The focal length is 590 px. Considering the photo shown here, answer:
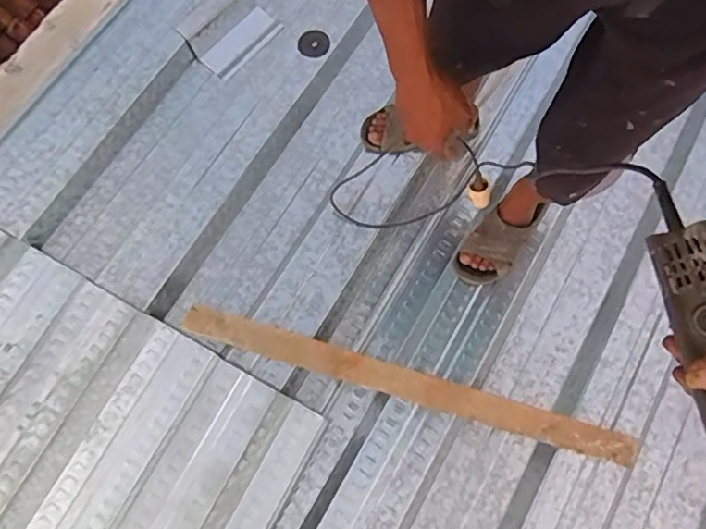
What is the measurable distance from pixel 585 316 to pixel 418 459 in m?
0.468

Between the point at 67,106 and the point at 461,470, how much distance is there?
1210mm

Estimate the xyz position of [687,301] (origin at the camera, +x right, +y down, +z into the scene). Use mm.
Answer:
(246, 26, 430)

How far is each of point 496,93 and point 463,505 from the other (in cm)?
92.2

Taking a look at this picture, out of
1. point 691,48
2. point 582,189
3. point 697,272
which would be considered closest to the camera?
point 697,272

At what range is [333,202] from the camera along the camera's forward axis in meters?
1.313

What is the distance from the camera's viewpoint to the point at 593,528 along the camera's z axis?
116.2 centimetres

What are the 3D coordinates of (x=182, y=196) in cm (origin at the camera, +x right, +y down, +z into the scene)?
(-38.0, -16.1, 134.7)

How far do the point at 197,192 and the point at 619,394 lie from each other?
38.98 inches

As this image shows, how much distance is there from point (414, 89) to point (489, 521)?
0.939m

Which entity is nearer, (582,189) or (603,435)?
(582,189)

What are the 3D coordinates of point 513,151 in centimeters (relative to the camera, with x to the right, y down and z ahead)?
(38.9, -27.9, 139.2)

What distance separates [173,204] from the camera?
52.92 inches

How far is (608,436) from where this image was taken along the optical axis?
44.99 inches

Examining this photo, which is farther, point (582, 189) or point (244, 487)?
point (244, 487)

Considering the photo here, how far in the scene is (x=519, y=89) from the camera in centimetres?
140.1

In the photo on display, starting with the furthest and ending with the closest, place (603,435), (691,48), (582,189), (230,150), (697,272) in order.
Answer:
(230,150) > (603,435) > (582,189) > (691,48) > (697,272)

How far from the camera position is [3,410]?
128.5 centimetres

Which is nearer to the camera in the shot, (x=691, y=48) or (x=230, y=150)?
(x=691, y=48)

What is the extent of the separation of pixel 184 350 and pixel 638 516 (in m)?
0.969

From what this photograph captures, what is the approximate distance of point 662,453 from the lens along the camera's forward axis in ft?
4.065

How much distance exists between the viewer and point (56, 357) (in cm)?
128.2

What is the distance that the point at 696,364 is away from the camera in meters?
0.405
